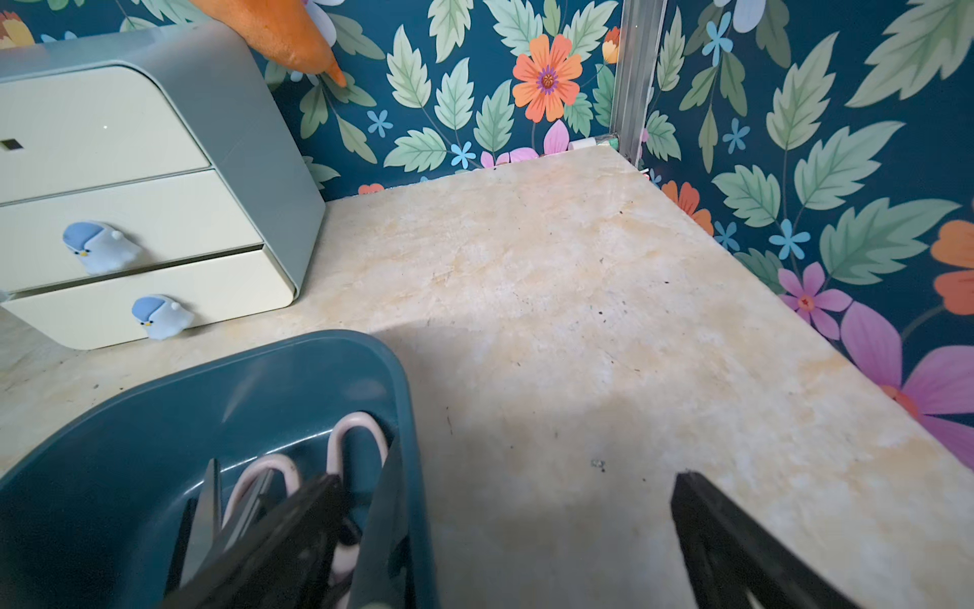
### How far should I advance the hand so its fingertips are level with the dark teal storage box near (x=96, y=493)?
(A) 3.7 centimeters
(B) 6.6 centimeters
A

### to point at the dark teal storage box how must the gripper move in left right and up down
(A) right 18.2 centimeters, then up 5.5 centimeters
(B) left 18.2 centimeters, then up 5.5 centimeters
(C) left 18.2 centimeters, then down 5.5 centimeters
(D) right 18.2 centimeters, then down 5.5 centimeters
C

